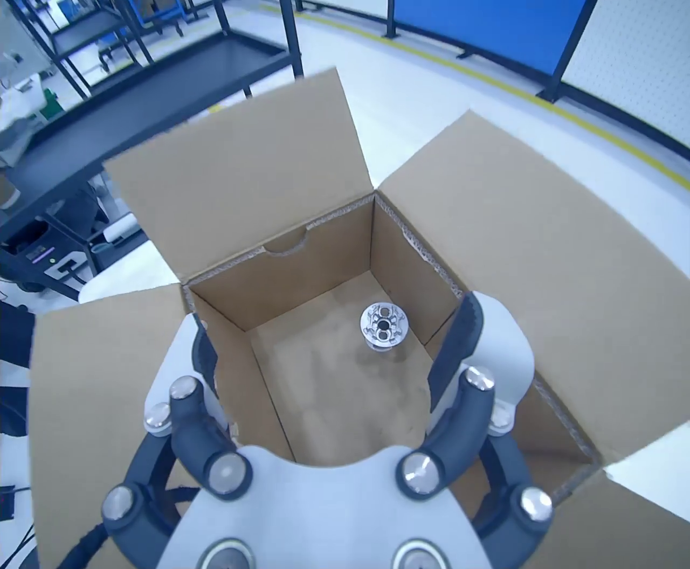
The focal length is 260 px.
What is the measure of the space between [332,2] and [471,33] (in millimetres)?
1598

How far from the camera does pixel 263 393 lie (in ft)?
1.090

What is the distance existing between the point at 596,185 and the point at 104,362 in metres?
2.007

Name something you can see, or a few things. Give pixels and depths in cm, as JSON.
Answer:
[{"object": "metal spool", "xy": [383, 325], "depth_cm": 32.7}, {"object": "open cardboard box", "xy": [323, 258], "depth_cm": 34.1}]

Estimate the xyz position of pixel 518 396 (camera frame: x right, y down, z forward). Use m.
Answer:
(0.054, 0.034, 0.077)

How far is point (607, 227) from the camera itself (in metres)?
0.181

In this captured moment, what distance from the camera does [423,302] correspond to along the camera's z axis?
0.963ft

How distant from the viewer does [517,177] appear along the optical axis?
0.217m

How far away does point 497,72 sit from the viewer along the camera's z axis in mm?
1806

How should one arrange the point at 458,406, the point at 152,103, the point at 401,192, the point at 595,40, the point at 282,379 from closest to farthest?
the point at 458,406, the point at 401,192, the point at 282,379, the point at 152,103, the point at 595,40

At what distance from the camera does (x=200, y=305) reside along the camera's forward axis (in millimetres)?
271

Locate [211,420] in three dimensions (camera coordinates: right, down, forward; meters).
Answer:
(-0.037, 0.039, 0.073)

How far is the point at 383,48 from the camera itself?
2091mm

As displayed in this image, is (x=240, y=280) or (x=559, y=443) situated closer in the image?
(x=559, y=443)

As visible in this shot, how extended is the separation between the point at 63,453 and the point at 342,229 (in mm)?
305

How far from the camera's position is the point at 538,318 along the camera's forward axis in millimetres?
191

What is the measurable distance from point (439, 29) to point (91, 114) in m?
2.535

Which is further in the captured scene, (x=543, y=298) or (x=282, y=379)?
(x=282, y=379)
